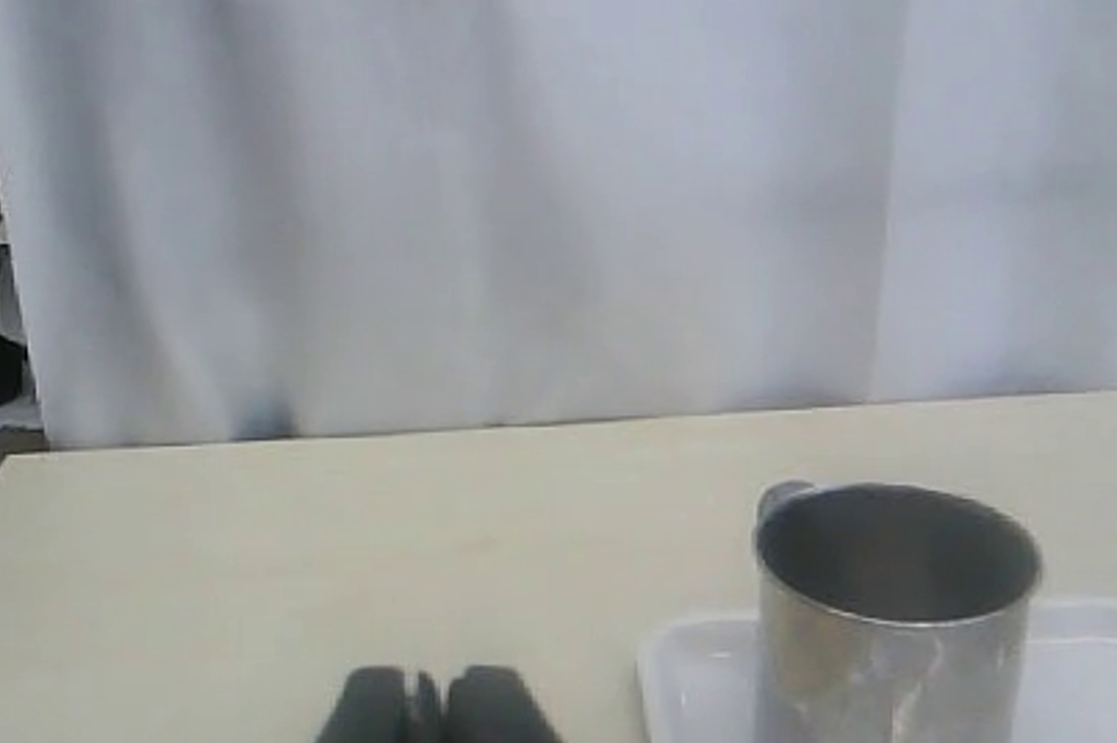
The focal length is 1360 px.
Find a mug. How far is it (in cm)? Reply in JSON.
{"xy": [896, 589], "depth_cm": 46.8}
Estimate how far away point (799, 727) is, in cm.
43.3
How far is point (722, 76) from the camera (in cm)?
64.5
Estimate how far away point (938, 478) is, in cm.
64.9
